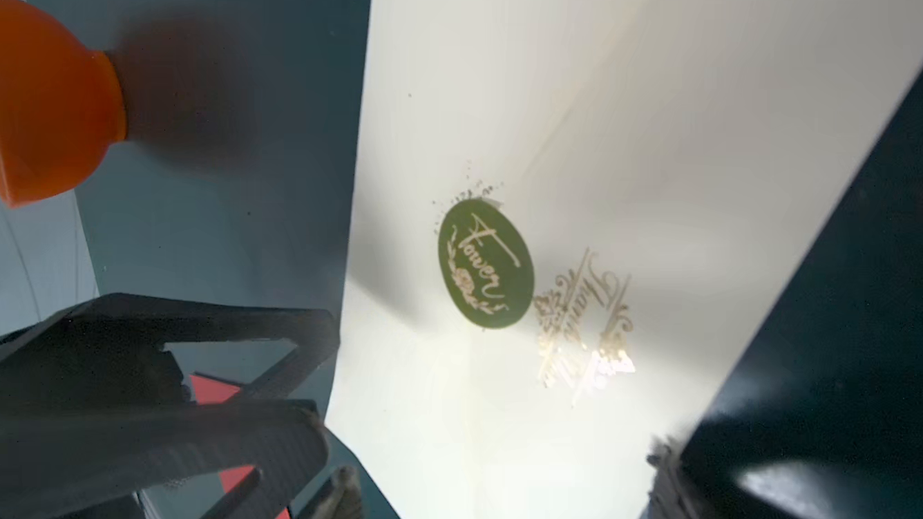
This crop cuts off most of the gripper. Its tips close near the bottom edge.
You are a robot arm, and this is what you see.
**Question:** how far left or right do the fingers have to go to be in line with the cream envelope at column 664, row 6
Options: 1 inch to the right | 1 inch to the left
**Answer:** 1 inch to the right

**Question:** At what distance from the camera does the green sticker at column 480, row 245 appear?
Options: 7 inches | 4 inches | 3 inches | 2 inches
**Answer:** 4 inches

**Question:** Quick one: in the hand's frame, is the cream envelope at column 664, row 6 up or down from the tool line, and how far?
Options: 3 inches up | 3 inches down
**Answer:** 3 inches up

